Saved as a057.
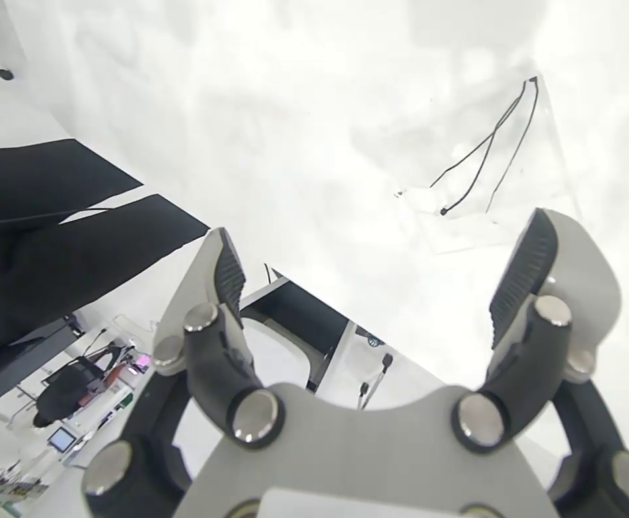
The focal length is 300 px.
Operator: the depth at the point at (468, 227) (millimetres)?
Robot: 211
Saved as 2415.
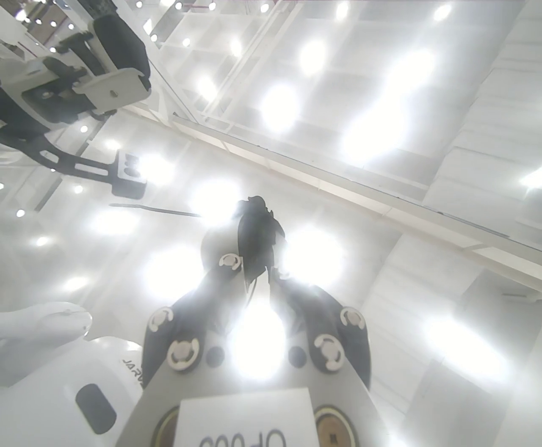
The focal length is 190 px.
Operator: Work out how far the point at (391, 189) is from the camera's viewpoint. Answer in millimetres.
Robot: 4735
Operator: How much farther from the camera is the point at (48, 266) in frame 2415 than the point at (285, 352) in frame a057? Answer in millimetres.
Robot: 5330
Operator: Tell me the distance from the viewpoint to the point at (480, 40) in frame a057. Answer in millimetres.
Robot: 133
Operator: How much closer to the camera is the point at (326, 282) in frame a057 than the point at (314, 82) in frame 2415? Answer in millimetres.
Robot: 5092
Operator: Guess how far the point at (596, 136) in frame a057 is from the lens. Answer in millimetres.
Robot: 131
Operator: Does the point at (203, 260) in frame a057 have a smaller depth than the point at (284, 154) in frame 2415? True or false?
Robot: true
